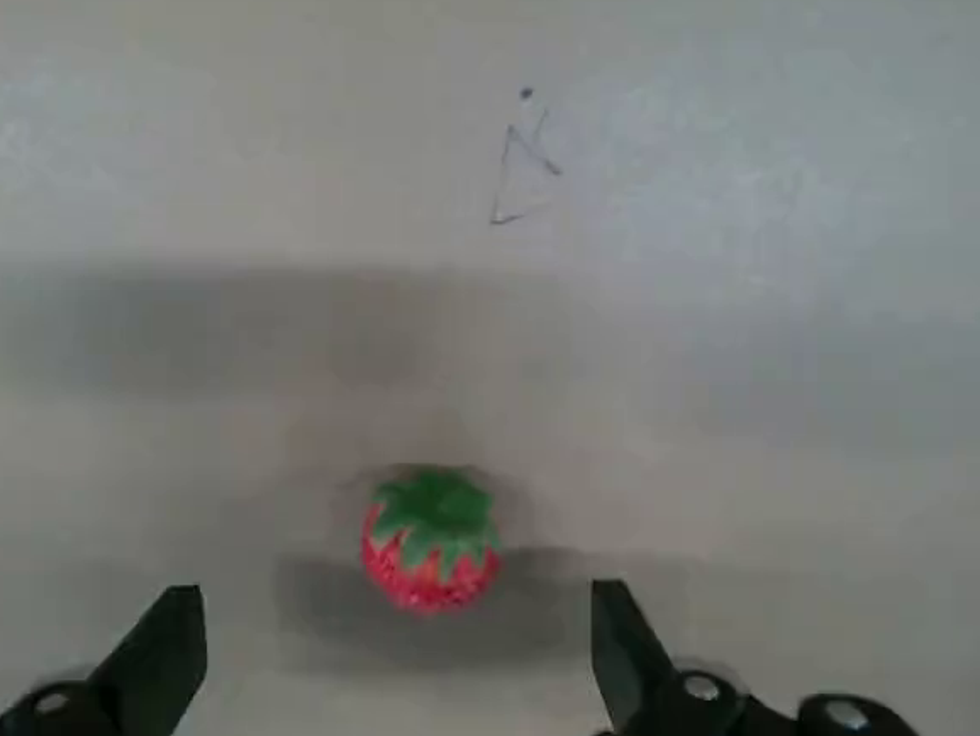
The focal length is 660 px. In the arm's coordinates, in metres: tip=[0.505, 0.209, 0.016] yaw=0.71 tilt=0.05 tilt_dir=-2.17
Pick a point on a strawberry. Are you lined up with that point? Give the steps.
Strawberry: at (428, 533)
Where the gripper would land: (403, 587)
Offset right in the image ≈ 0.006 m
Offset up in the image ≈ 0.016 m
Image right, in the arm's axes = (cos(yaw), sin(yaw)) = (cos(0.71), sin(0.71)) = (0.758, 0.652)
Image up, in the arm's axes = (-sin(yaw), cos(yaw)) = (-0.652, 0.758)
Move = offset right × image right + offset up × image up = 0.006 × (0.758, 0.652) + 0.016 × (-0.652, 0.758) = (-0.006, 0.016) m
Goal = tip + move = (0.505, 0.209) + (-0.006, 0.016) = (0.499, 0.225) m
Distance to move = √((-0.006)² + 0.016²) = 0.017 m
Lined up (within 0.02 m)? 0.017 < 0.02, so yes
